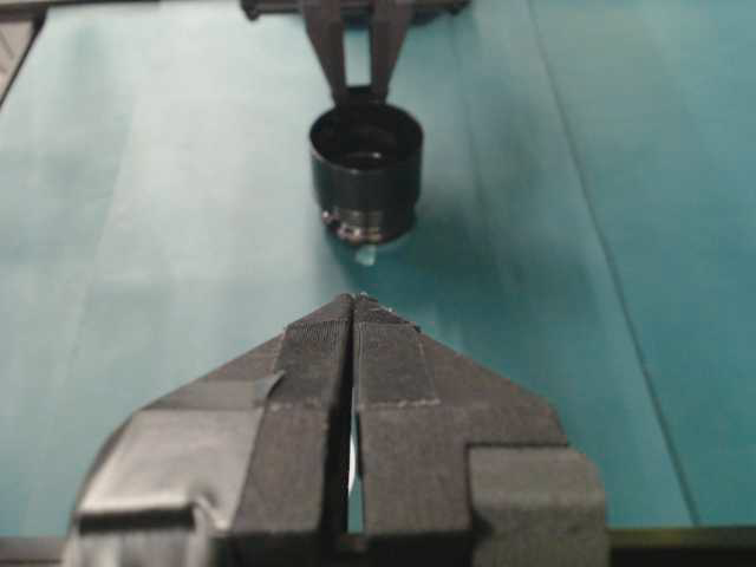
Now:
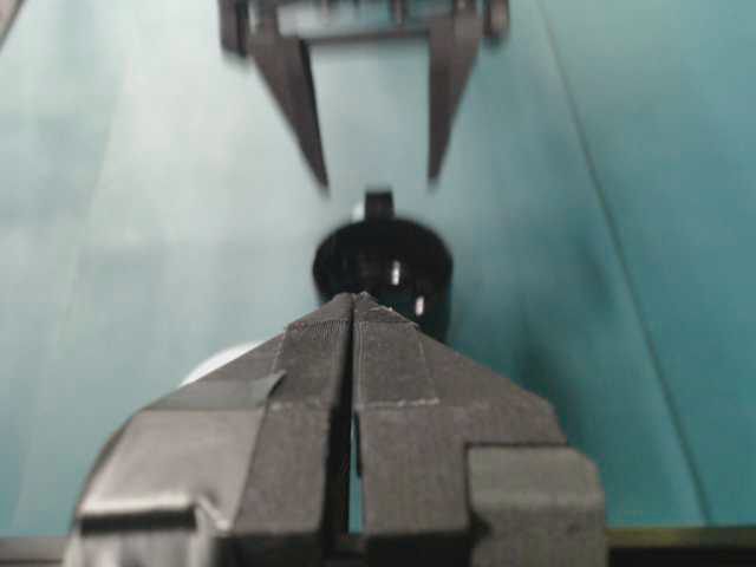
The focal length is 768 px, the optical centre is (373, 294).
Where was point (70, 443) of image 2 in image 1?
[76, 479]
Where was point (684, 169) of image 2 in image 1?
[682, 209]
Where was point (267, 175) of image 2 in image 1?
[273, 213]
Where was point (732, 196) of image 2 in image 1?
[730, 236]
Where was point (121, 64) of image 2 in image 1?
[129, 103]
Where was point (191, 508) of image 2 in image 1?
on the gripper
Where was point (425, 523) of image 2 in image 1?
on the gripper
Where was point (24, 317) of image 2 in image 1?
[31, 352]
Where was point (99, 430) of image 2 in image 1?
hidden
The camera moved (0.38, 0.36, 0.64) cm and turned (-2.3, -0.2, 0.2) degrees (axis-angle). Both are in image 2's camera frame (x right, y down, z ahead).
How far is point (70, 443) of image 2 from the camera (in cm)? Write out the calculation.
Same point in image 1: (76, 479)
Lens distortion: small
Without the rotation = (76, 479) rotated by (2.3, 0.2, -0.2) degrees = (82, 447)
Parallax in x = 82 - 70 = 12 px
Pixels from centre = 82 - 373 = -291 px
Depth = (focal length * move right - pixels from centre * move ahead) / parallax = (768 * 0.38 - (-291) * 0.64) / 12 = (291.84 - (-186.24)) / 12 = 478.08 / 12 = 39.8 cm
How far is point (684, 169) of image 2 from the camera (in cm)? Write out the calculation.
Same point in image 1: (682, 209)
Lens distortion: small
Without the rotation = (682, 209) rotated by (2.3, 0.2, -0.2) degrees = (686, 176)
Parallax in y = 176 - 169 = 7 px, too small to triangulate
Depth by eye: about 50.4 cm
